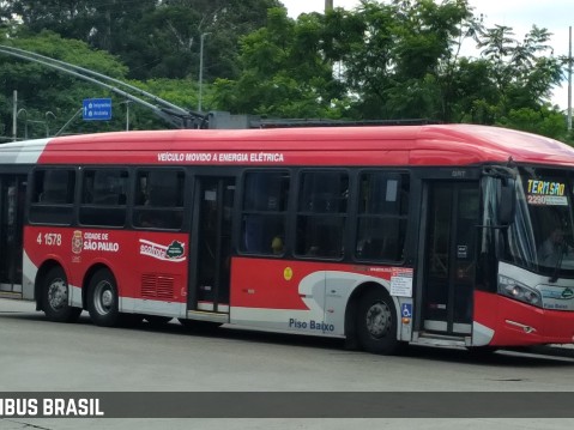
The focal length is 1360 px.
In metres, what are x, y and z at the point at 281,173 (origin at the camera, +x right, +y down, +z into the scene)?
(-0.09, -0.63, 20.35)

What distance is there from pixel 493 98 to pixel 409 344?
997cm

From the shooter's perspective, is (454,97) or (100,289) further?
(454,97)

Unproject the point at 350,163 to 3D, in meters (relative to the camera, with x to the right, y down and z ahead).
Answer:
(0.91, -0.73, 19.33)

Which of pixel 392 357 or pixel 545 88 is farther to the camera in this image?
pixel 545 88

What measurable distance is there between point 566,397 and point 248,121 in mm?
10815

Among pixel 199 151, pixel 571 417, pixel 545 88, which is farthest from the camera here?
pixel 545 88

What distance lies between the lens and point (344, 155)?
19.5 meters

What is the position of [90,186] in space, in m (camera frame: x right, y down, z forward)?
(-3.42, -0.50, 23.64)

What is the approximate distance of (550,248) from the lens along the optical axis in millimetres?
17533

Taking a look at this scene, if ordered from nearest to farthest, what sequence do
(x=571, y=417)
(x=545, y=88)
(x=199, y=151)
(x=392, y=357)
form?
(x=571, y=417) → (x=392, y=357) → (x=199, y=151) → (x=545, y=88)

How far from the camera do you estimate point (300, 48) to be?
3244cm

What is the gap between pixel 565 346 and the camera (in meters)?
20.1

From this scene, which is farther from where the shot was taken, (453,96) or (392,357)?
(453,96)

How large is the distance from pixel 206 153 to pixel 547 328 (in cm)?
677

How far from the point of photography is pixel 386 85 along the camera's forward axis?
29.8m

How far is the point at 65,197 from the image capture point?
948 inches

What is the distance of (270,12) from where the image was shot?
34447 millimetres

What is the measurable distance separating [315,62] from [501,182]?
15778mm

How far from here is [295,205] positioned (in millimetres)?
20063

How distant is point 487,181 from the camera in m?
17.7

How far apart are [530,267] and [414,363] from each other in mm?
1974

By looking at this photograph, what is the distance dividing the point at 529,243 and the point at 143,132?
8519mm
